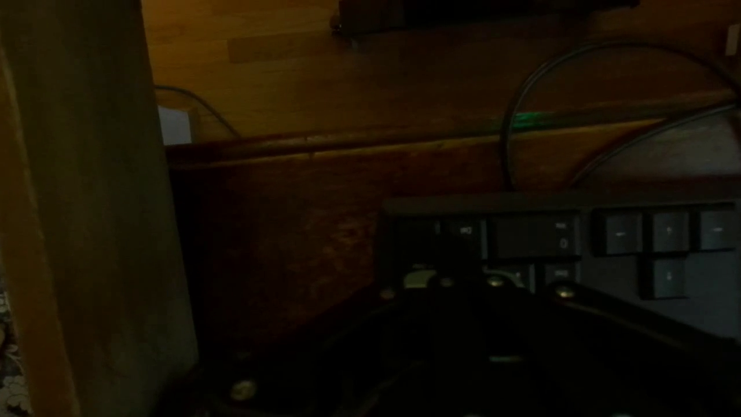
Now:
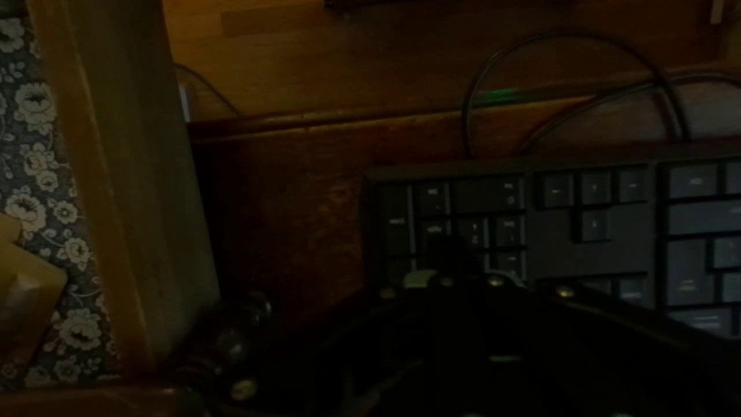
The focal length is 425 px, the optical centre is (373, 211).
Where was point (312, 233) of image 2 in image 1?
[314, 279]
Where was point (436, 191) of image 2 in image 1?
[471, 230]
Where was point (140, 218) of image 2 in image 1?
[88, 267]
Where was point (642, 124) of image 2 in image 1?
[719, 154]
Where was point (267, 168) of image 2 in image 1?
[262, 200]
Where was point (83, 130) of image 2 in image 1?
[7, 151]
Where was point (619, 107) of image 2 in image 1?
[690, 133]
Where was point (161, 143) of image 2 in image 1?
[128, 169]
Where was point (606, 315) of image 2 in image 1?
on the gripper
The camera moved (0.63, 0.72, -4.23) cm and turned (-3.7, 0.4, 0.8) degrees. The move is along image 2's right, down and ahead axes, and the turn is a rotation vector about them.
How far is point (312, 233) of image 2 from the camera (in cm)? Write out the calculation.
Match in image 1: (314, 279)
Lens distortion: small
Without the rotation = (314, 279) rotated by (3.7, -0.4, -0.8) degrees = (312, 252)
Shift in y = 252 − 233 = 19 px
Pixels from centre = 252 − 211 = 41 px
Depth = (focal length × move down − pixels from centre × move ahead) / shift = (425 × 0.72 − 41 × (-4.23)) / 19 = (306 − (-173.43)) / 19 = 479.43 / 19 = 25.2 cm
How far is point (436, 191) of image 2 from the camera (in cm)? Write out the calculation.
Match in image 1: (471, 230)
Lens distortion: small
Without the rotation = (471, 230) rotated by (3.7, -0.4, -0.8) degrees = (468, 201)
Shift in x = 468 − 436 = 32 px
Pixels from centre = 468 − 373 = 95 px
Depth = (focal length × move right − pixels from centre × move ahead) / shift = (425 × 0.63 − 95 × (-4.23)) / 32 = (267.75 − (-401.85)) / 32 = 669.6 / 32 = 20.9 cm
